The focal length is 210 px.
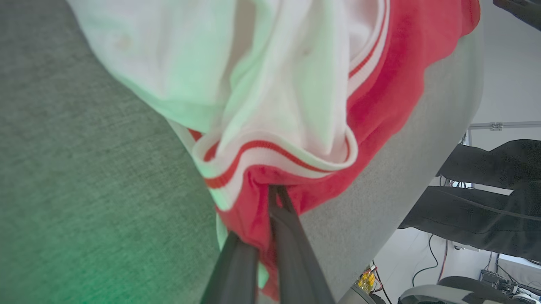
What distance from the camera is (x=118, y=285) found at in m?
0.070

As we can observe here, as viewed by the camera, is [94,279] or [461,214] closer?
[94,279]

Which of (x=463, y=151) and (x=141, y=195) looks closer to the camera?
(x=141, y=195)

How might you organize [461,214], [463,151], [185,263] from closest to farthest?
[185,263], [461,214], [463,151]

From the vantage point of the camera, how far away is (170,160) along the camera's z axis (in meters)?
0.078

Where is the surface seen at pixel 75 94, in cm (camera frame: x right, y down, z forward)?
(-6.1, -1.6, 6.3)

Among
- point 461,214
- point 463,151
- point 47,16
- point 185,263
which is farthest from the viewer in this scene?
point 463,151

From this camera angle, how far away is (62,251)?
0.062 metres

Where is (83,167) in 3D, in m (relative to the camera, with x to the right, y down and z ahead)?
(-0.060, 0.007, 0.064)

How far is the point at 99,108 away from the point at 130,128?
11mm

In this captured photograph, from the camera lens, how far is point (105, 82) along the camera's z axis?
67 millimetres

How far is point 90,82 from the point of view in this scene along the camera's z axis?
6.5 centimetres

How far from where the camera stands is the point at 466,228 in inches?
19.98

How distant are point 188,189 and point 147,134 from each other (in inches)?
1.01

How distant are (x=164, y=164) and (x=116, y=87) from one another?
31 mm

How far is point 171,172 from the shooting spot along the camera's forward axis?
78 millimetres

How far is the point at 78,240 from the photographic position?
6.4 centimetres

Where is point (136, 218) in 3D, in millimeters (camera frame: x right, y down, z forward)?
(-48, 26, 73)

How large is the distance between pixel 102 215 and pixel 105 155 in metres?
0.020

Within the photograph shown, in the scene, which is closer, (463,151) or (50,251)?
(50,251)

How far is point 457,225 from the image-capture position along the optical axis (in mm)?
521
